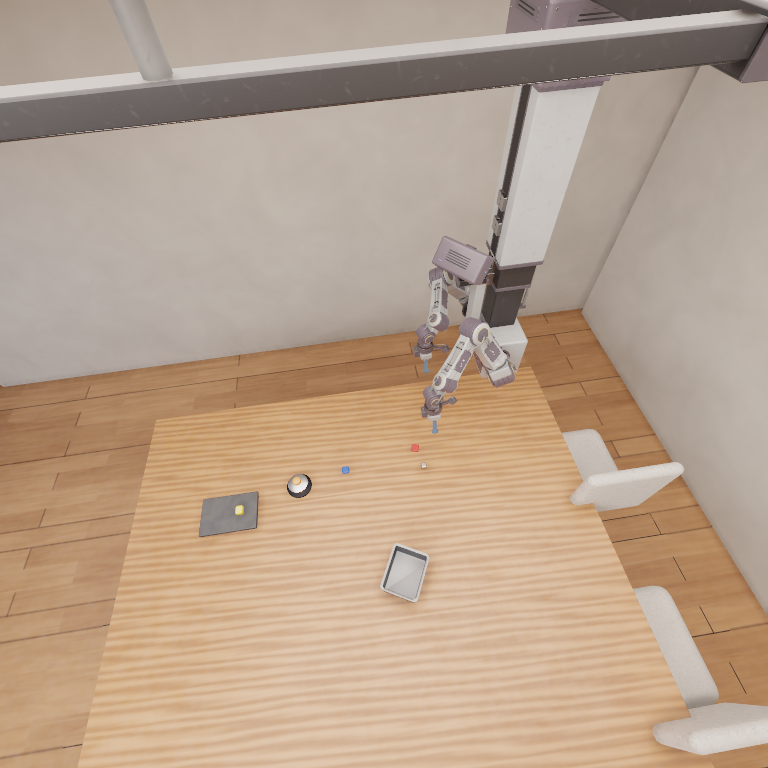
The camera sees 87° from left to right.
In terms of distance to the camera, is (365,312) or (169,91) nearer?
(169,91)

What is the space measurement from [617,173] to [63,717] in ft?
14.617

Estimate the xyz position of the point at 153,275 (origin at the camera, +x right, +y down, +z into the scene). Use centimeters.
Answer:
(-156.7, -73.8, 272.7)

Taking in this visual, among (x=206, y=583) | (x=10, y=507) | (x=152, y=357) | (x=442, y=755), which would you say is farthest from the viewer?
(x=152, y=357)

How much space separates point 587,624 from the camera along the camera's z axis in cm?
143.1

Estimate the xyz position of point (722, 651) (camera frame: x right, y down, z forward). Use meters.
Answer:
(1.774, 1.402, 2.102)

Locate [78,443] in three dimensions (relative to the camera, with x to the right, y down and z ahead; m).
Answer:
(-2.303, 0.448, 3.023)

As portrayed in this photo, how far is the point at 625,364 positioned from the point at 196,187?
317.9cm

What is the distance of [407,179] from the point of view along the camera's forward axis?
8.011 ft

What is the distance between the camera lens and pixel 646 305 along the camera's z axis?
9.054 feet

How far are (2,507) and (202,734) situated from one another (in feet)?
8.236

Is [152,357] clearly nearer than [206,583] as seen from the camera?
No

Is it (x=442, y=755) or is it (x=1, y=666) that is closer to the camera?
(x=442, y=755)

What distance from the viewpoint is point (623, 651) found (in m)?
1.381

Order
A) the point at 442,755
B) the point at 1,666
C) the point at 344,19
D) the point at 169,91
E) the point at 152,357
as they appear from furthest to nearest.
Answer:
the point at 152,357 → the point at 1,666 → the point at 344,19 → the point at 442,755 → the point at 169,91

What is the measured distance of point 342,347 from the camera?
3.463 metres

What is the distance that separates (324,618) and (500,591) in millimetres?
663

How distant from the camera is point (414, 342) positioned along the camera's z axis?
345.8cm

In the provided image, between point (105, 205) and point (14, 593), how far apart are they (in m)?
2.386

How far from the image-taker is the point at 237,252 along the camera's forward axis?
8.782 ft

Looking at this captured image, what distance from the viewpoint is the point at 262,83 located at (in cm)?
43.3

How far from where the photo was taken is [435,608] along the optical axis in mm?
1482

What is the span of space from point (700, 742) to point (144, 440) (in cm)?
332.4
